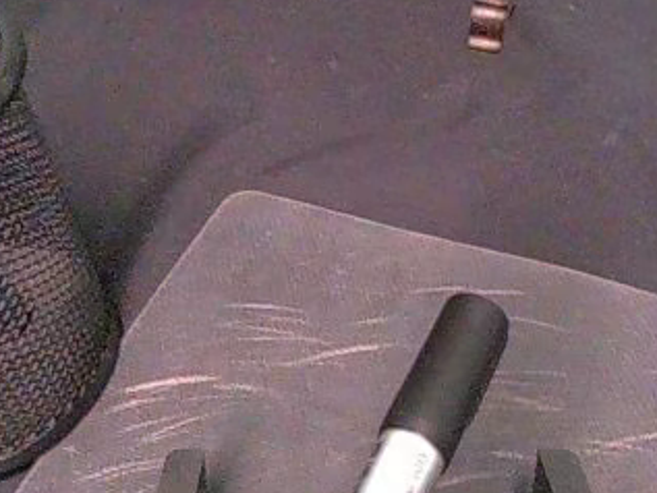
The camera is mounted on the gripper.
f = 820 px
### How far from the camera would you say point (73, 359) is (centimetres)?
Point (73, 359) sits about 21.3 centimetres away.

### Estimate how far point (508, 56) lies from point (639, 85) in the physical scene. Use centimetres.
Approximately 5.2 centimetres.

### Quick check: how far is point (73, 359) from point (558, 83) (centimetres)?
Estimated: 21.0 centimetres.

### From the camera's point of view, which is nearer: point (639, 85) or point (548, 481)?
The nearer one is point (548, 481).

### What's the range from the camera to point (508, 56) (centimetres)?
Its depth is about 33.1 centimetres.

